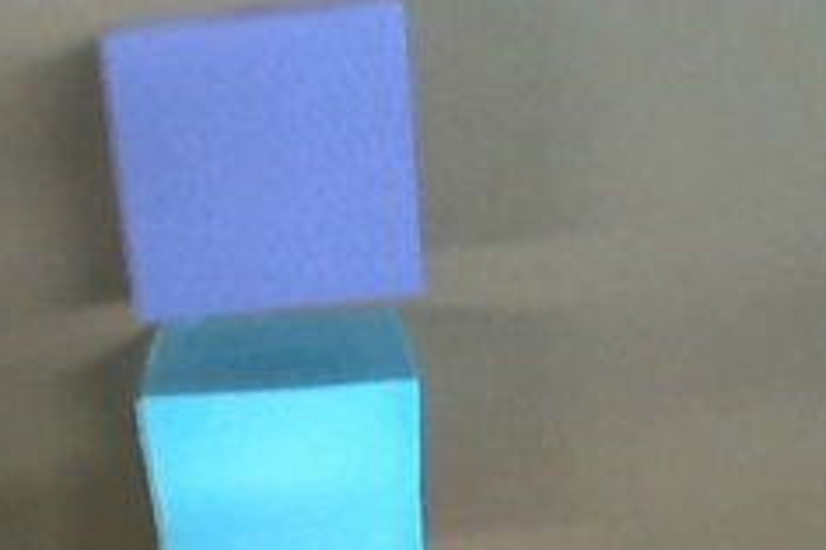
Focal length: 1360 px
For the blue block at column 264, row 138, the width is 61 mm.
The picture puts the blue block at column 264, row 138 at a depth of 276 mm.
